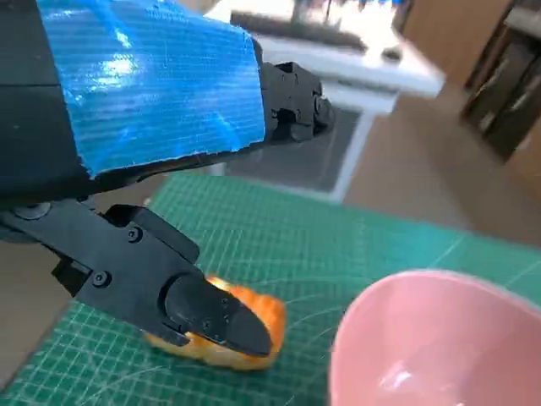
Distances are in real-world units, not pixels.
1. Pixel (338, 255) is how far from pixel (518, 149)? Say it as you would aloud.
Two thousand two hundred eighty-seven millimetres.
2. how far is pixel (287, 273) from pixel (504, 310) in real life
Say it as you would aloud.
One hundred eighty-six millimetres.
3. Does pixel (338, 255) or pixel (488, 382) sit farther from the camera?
Pixel (338, 255).
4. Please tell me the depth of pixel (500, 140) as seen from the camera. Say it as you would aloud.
Two thousand two hundred ninety millimetres.
